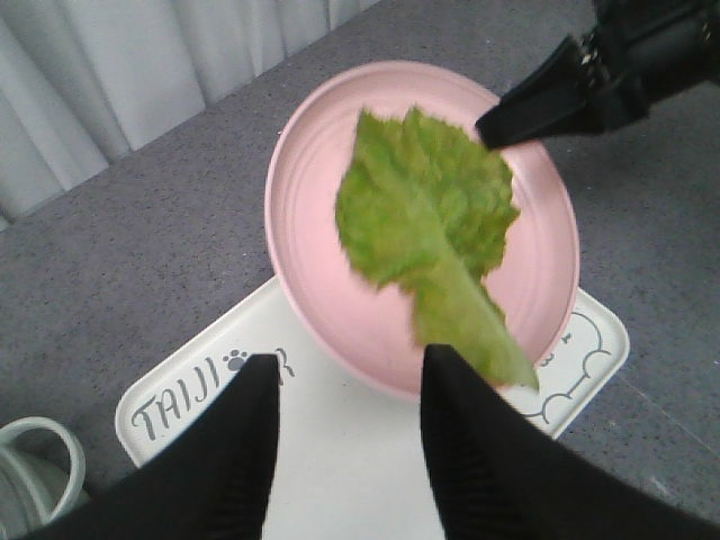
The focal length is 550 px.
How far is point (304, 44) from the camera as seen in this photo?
72.8 cm

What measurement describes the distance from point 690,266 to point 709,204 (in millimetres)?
81

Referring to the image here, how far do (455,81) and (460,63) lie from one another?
36.8 cm

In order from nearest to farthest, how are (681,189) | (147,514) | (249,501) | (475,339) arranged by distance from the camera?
(147,514) < (249,501) < (475,339) < (681,189)

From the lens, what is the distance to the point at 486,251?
337 millimetres

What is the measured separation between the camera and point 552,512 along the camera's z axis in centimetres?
6.2

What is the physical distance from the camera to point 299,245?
1.012 ft

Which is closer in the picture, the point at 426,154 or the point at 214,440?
the point at 214,440

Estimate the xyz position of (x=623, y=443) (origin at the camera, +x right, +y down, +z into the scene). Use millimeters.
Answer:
(216, 152, 432)

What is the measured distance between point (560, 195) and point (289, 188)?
172 millimetres

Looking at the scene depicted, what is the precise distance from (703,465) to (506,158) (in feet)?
0.929

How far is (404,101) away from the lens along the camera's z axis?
0.350 m

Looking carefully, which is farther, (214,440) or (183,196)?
(183,196)

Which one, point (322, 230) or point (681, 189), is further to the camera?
point (681, 189)

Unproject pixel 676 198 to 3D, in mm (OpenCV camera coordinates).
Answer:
(330, -47, 555)

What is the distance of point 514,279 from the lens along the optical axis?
0.347 m

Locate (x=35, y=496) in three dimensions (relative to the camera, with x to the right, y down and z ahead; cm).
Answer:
(-18.0, 14.6, 32.7)

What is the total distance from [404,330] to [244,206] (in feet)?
1.043

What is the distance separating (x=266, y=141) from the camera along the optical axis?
2.087 feet

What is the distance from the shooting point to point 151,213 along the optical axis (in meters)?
0.585

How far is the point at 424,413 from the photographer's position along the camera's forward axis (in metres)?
0.116

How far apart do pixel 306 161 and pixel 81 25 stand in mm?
327

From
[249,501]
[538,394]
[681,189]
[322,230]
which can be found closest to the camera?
[249,501]
